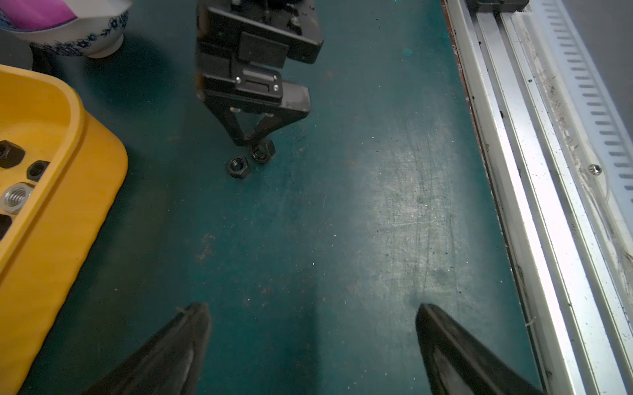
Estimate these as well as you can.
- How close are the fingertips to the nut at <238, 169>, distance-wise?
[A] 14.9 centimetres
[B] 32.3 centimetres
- A
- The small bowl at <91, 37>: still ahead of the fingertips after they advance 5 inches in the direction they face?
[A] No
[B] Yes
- B
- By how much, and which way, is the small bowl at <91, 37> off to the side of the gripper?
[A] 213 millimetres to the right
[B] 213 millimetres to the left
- B
